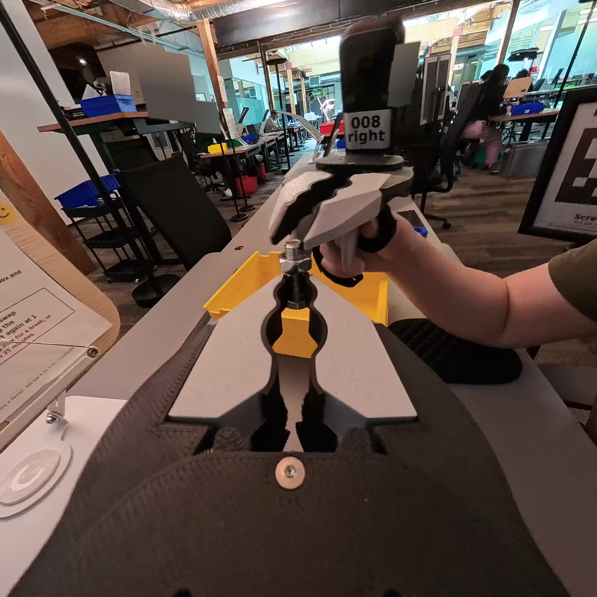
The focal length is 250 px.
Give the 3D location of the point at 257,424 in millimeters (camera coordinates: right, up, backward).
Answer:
(-12, -37, -73)

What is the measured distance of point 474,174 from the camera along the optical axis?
12.391 ft

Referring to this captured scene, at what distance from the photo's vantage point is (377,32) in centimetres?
16.5

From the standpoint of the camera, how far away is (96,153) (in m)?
4.54

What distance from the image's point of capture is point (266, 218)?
3.927 ft

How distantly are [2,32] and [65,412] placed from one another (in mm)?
6054

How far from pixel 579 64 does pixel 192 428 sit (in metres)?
7.12

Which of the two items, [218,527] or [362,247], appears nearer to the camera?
[218,527]

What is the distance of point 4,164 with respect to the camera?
1.96m

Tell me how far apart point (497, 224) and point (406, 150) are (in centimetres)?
124.9

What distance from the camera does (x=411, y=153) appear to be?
72.65 inches

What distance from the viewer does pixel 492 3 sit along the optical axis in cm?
468.7

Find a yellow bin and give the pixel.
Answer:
[246,291]

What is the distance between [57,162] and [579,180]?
5.91 meters

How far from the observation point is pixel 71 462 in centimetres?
33.5

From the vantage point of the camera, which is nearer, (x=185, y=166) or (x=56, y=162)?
(x=185, y=166)

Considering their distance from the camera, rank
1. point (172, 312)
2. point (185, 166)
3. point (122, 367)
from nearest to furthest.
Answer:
point (122, 367) < point (172, 312) < point (185, 166)

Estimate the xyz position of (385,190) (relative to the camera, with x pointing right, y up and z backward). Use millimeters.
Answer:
(53, 65, -152)

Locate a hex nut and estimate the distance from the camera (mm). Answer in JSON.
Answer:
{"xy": [293, 262], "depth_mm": 125}

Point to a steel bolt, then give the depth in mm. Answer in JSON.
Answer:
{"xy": [293, 291], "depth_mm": 132}

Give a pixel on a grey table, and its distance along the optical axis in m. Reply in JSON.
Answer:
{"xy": [501, 420], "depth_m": 0.316}
